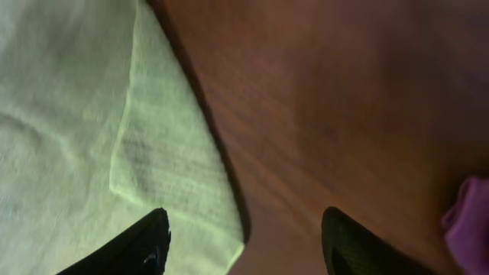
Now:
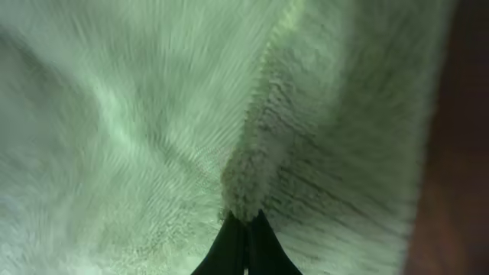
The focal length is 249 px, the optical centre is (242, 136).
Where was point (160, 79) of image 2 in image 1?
[89, 128]
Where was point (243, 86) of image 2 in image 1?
[121, 122]
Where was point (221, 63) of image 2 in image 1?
[112, 116]
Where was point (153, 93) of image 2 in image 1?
[86, 135]
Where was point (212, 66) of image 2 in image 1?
[108, 118]
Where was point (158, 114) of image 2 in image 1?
[90, 144]
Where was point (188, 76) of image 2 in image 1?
[99, 124]
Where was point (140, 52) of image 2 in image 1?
[79, 120]
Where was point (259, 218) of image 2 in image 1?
on the gripper
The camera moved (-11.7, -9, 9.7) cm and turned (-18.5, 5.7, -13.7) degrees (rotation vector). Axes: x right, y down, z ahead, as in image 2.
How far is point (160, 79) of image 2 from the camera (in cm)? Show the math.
Match in image 1: (89, 128)
Lens distortion: small
Without the rotation = (89, 128) rotated by (18.5, -5.7, 13.7) degrees = (53, -7)
Disparity in x = 53 - 160 = -107 px
Pixels from centre = 53 - 242 = -189 px
Depth = (focal length * move right - pixels from centre * move ahead) / disparity = (249 * (-11.7) - (-189) * 9.7) / (-107) = (-2913.3 - (-1833.3)) / (-107) = -1080 / (-107) = 10.1 cm
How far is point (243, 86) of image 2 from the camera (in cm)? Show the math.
Match in image 1: (121, 122)
Lens distortion: small
Without the rotation = (121, 122) rotated by (18.5, -5.7, 13.7) degrees = (93, -3)
Disparity in x = 93 - 243 = -150 px
Pixels from centre = 93 - 242 = -149 px
Depth = (focal length * move right - pixels from centre * move ahead) / disparity = (249 * (-11.7) - (-149) * 9.7) / (-150) = (-2913.3 - (-1445.3)) / (-150) = -1468 / (-150) = 9.8 cm
